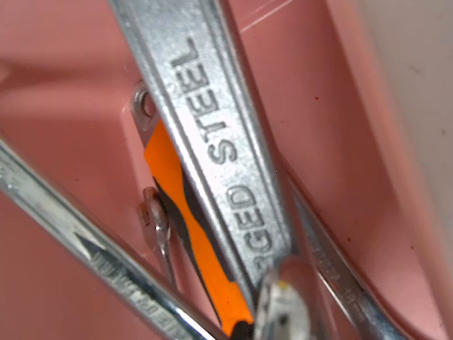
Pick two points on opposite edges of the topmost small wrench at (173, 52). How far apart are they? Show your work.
Real size: about 2.3 cm
Endpoints: (139, 68), (233, 27)
Apparent size = sqrt((233 - 139)^2 + (68 - 27)^2) = 103 px
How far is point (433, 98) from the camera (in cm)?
12.7
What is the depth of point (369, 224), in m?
0.14
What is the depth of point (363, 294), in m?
0.14
